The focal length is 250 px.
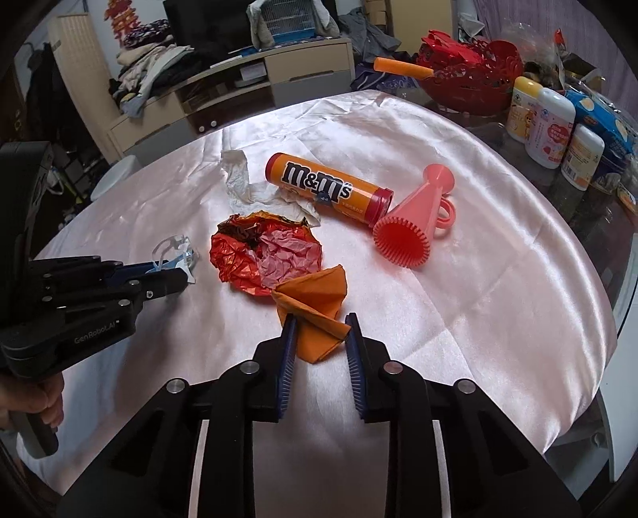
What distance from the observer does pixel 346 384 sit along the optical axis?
0.379ft

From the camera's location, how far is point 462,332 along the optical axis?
11.9 cm

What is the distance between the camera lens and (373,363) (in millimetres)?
82

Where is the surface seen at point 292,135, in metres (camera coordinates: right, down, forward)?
(-0.034, -0.164, 0.286)

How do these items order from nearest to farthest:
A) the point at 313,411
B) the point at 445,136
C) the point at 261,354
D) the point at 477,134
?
the point at 261,354
the point at 313,411
the point at 445,136
the point at 477,134

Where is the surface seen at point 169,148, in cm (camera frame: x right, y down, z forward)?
(-87.6, -67.2, 113.5)

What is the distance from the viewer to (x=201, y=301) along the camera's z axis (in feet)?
0.521

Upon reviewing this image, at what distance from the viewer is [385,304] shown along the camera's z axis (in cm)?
13.8

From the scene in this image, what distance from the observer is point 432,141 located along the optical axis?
224 mm

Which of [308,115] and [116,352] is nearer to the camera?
[116,352]

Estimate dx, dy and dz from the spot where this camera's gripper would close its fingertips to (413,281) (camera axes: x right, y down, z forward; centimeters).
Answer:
(5.7, -2.5, 1.4)

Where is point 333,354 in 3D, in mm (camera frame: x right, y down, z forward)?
(8, 50, 126)

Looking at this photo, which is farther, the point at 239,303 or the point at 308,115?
the point at 308,115

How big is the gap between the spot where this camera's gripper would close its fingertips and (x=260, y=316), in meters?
0.041

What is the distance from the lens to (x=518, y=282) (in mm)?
126

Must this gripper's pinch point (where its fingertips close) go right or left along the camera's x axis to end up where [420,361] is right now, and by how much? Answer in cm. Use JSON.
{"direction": "right", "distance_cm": 5.3}

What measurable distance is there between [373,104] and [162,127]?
4.313 feet

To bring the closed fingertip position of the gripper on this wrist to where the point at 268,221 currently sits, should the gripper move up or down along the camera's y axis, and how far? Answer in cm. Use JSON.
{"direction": "up", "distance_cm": 6.1}

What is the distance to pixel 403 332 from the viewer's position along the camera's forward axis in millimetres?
127

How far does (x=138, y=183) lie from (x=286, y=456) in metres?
0.424

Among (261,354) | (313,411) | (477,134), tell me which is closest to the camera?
(261,354)

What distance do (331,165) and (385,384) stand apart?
20.7 centimetres

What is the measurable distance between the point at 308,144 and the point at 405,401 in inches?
10.70

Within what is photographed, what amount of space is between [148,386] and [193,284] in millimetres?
86

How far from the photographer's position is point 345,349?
12.7 cm

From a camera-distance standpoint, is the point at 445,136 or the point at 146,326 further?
the point at 445,136

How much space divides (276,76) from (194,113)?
514 millimetres
